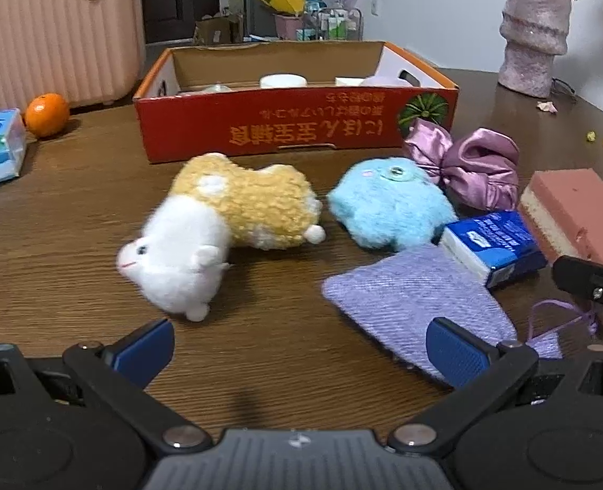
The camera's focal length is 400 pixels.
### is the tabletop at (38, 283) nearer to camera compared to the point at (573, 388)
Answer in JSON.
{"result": false}

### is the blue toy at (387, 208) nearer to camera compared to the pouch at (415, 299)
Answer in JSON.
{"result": false}

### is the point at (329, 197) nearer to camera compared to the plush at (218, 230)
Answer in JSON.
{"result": false}

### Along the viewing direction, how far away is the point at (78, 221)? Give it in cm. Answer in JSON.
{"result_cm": 30.4}

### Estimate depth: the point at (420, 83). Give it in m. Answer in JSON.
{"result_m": 0.453}

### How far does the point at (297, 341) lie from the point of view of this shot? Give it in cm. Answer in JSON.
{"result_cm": 22.6}

